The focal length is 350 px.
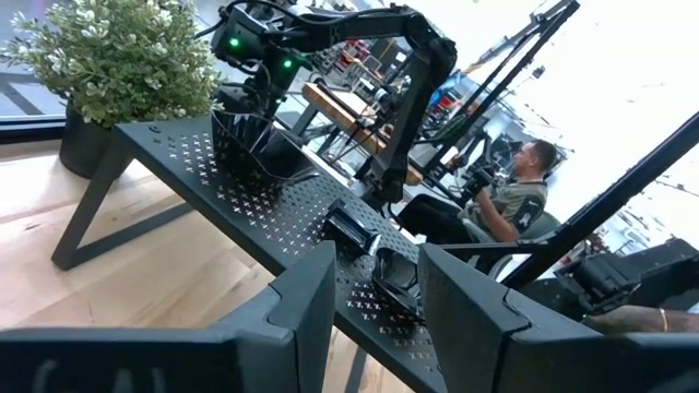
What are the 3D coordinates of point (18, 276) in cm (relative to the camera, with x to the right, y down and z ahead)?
(-26.7, 6.2, 28.0)

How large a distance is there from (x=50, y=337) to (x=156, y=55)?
0.357 m

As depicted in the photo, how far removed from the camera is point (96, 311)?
0.298 metres

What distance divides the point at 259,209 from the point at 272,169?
2.76 inches

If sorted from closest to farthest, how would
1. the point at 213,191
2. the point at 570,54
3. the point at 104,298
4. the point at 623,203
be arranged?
the point at 213,191 < the point at 104,298 < the point at 623,203 < the point at 570,54

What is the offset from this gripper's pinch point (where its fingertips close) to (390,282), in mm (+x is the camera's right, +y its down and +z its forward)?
(23, 51, 189)

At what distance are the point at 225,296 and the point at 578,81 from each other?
432.7 centimetres

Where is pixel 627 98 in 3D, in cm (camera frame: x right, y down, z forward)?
(276.6, -101.4, 350.9)

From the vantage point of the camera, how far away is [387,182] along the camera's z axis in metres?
0.781

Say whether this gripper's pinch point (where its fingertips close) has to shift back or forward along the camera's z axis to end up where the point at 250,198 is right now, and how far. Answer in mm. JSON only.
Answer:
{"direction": "forward", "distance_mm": 186}

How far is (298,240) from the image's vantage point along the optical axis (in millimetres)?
293

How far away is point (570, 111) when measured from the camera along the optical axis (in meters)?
3.744

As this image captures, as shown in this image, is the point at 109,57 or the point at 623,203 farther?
the point at 623,203

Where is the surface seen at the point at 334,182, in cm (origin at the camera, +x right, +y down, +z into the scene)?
(-2.2, -2.2, 45.1)

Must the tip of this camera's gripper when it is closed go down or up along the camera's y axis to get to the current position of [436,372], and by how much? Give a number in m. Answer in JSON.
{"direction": "down", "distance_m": 0.115}

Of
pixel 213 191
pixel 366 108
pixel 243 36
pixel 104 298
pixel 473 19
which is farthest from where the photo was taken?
pixel 473 19

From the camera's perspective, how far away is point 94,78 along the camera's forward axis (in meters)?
0.303

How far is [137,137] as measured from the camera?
256 mm

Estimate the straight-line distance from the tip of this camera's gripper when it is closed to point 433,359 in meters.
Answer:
0.215

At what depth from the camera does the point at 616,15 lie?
3307 mm

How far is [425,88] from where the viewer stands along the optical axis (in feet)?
2.164

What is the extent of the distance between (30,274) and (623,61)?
453.3cm

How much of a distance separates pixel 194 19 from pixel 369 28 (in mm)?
285

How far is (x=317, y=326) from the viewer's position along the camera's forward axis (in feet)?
0.235

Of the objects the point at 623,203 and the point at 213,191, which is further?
the point at 623,203

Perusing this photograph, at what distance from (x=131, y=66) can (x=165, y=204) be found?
0.189 meters

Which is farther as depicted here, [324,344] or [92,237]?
[92,237]
